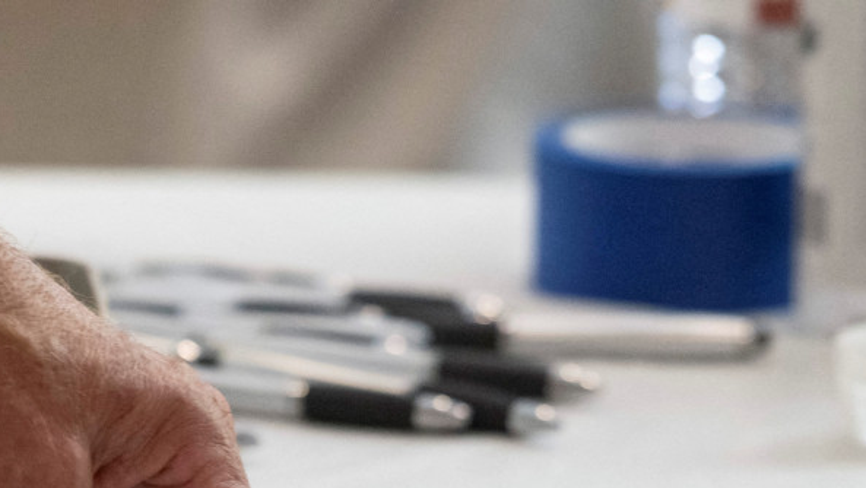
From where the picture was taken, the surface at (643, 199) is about 110 cm away.
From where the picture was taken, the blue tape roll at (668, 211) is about 110 cm away.
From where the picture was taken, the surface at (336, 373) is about 101 cm away.
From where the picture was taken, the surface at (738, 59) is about 114 cm away.
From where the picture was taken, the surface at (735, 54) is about 114 cm away.
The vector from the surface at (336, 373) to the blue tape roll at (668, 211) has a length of 17 cm.
